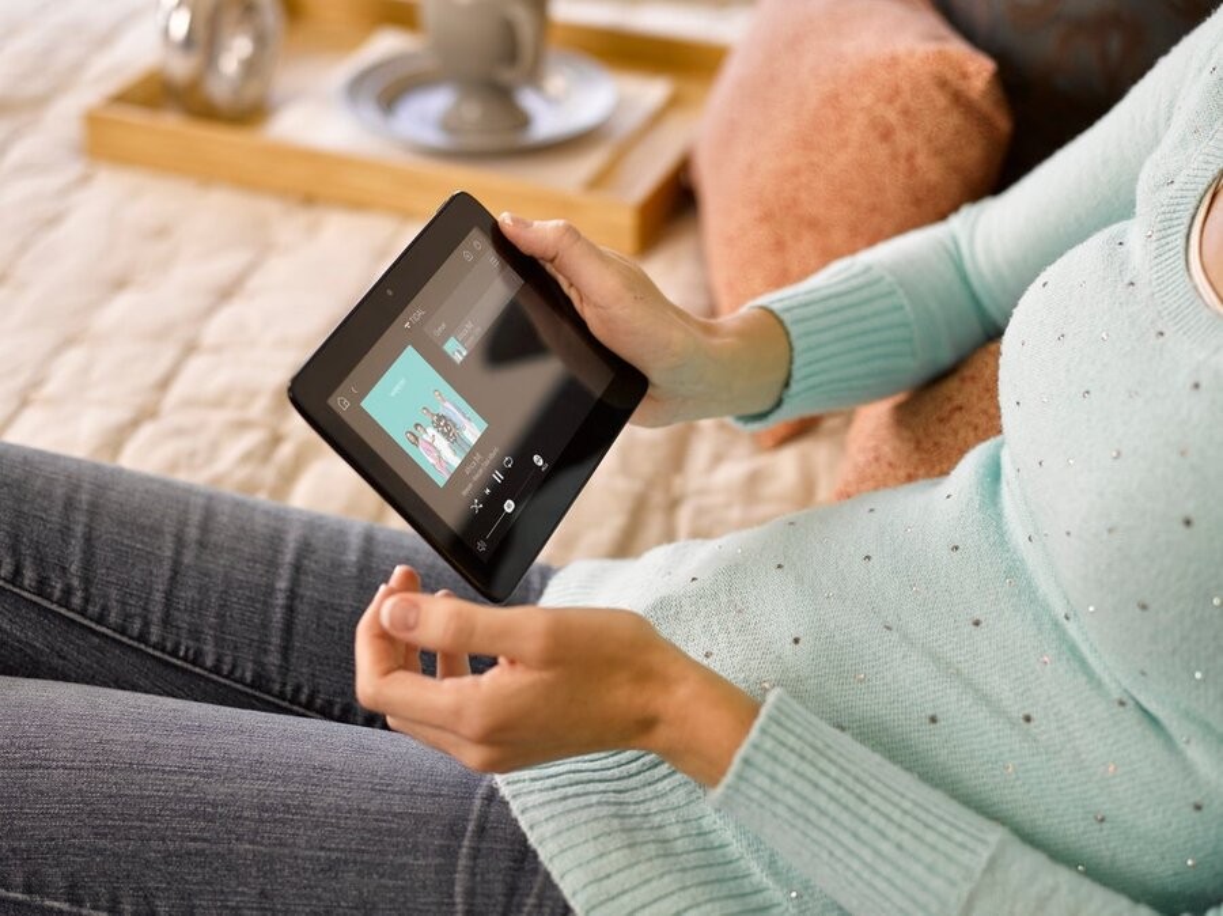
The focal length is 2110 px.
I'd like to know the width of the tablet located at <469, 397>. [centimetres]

14.5 centimetres

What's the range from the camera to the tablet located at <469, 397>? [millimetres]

1028 millimetres

